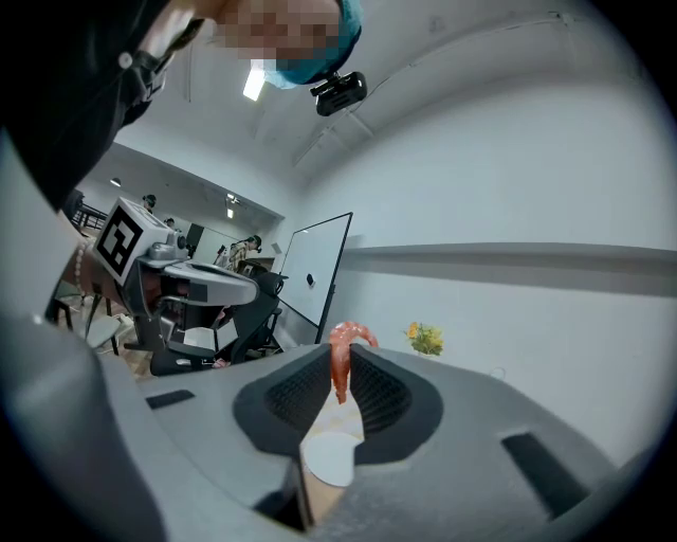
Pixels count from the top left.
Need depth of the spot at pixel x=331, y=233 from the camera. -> approximately 1.316 meters
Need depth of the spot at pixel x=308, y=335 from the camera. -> approximately 1.678 meters
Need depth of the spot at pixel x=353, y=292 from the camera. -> approximately 1.358 meters
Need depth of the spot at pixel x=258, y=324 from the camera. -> approximately 0.862 meters
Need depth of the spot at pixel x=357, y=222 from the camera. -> approximately 1.363 meters
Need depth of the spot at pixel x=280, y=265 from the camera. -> approximately 2.537 meters
